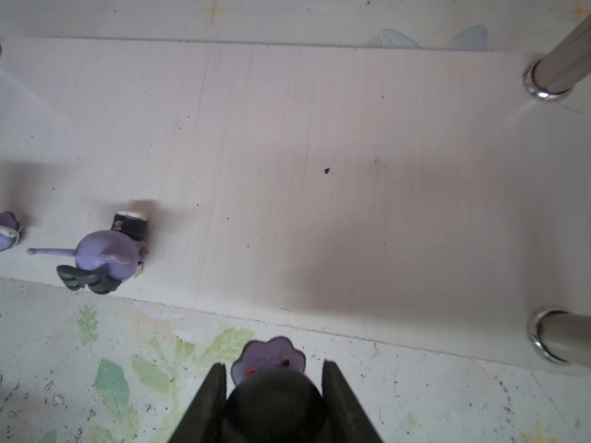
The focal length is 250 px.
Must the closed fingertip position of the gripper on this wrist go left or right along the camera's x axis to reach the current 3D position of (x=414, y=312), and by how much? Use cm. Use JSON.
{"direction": "right", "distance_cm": 8.3}

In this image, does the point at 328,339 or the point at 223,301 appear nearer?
the point at 223,301

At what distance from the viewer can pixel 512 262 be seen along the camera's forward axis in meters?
0.166

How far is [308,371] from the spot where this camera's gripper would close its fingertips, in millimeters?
143

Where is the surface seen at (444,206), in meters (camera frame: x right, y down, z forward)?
(0.098, -0.009, 0.174)

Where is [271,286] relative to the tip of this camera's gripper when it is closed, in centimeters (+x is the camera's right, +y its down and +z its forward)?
(-0.8, -1.3, 7.4)

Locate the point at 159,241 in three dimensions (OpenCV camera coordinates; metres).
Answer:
(-0.099, 0.014, 0.172)

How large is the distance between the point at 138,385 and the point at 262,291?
16.5 cm

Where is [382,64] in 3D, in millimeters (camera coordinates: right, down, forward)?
(63, -109, 197)

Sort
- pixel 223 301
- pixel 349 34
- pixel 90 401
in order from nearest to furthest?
pixel 223 301
pixel 90 401
pixel 349 34

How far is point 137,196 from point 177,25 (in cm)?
22.6

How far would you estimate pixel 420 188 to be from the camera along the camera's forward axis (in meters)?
0.177

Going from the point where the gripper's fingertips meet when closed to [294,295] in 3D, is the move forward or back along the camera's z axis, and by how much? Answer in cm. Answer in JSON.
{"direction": "forward", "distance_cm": 7.2}

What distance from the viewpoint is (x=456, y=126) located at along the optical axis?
0.186 meters

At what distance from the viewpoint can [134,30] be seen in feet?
0.951

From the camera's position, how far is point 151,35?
288 millimetres

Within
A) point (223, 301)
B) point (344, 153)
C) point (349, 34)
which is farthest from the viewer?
point (349, 34)

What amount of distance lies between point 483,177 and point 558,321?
0.088m

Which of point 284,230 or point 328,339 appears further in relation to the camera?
point 328,339

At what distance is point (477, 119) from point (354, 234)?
0.114 meters

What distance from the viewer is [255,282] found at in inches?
6.52

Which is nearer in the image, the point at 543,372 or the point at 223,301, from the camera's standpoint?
the point at 223,301

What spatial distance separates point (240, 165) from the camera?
183mm

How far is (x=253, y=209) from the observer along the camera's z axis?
176 millimetres

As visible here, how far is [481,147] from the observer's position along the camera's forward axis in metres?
0.182

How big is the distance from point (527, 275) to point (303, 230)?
0.460ft

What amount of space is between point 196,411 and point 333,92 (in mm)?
198
